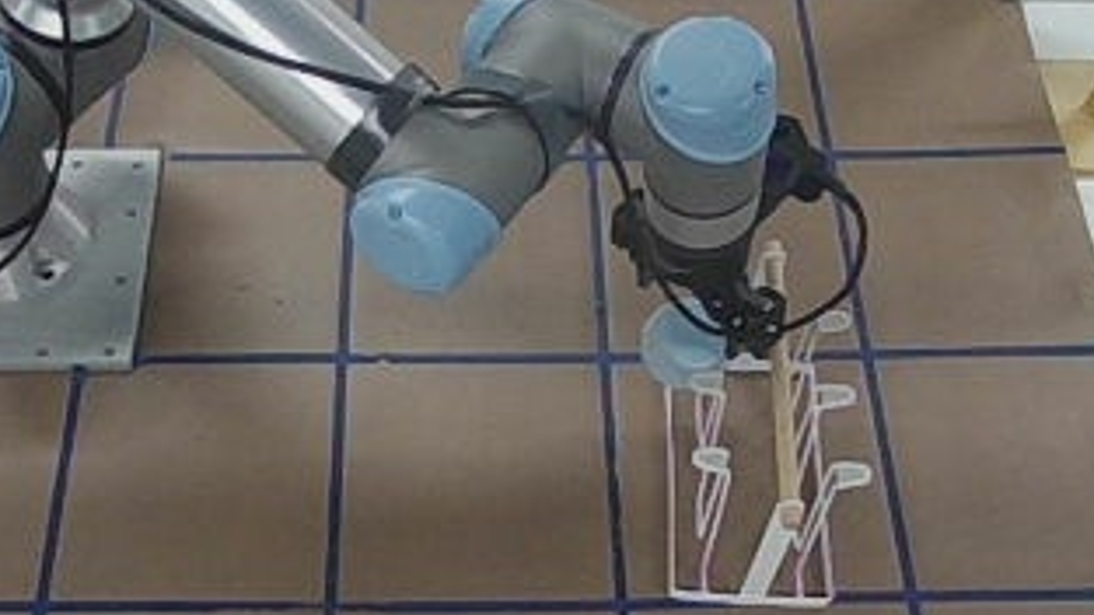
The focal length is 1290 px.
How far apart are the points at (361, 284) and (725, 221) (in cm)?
48.0
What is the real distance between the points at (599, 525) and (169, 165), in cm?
57.0
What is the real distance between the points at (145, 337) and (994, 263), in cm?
80.2
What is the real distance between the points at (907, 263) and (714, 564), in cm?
37.7
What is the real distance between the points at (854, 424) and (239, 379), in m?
0.553
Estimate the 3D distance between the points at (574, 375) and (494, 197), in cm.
46.4
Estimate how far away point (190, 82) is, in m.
1.346
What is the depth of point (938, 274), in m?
1.223
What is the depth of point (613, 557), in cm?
108.2
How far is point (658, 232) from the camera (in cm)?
85.5
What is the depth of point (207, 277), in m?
1.226
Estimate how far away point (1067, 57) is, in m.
1.449
